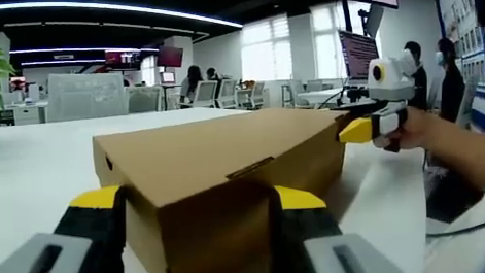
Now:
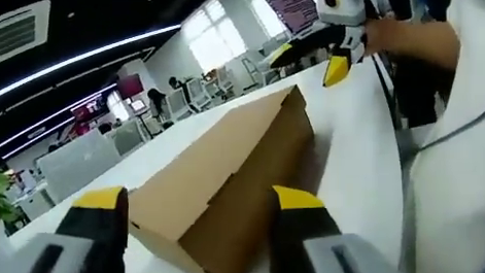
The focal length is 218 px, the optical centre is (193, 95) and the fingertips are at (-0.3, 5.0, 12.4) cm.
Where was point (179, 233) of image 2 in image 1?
[165, 200]
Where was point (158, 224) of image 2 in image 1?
[141, 174]
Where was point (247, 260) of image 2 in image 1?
out of view
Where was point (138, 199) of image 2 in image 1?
[130, 140]
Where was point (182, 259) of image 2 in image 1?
[150, 241]
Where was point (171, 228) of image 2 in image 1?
[156, 190]
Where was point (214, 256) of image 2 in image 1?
[186, 258]
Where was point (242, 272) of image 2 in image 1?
out of view
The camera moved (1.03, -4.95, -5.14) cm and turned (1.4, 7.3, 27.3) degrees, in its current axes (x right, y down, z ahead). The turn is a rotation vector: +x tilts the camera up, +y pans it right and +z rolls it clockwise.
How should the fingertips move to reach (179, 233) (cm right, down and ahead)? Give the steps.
In image 1: (165, 200)
Lens distortion: too large to triangulate
Depth ≈ 13.8 cm
Right of the camera ≈ -1.0 cm
Down from the camera ≈ 10.2 cm
From the fingertips = (right, down, depth) − fingertips = (-1.0, 10.2, 13.8) − (-0.3, 5.0, 12.4) = (-0.7, 5.2, 1.4) cm
Between the fingers? no
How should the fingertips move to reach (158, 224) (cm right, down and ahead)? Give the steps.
In image 1: (141, 174)
Lens distortion: too large to triangulate
Depth ≈ 16.5 cm
Right of the camera ≈ -3.1 cm
Down from the camera ≈ 11.2 cm
From the fingertips = (right, down, depth) − fingertips = (-3.1, 11.2, 16.5) − (-0.3, 5.0, 12.4) = (-2.8, 6.2, 4.1) cm
Between the fingers? no
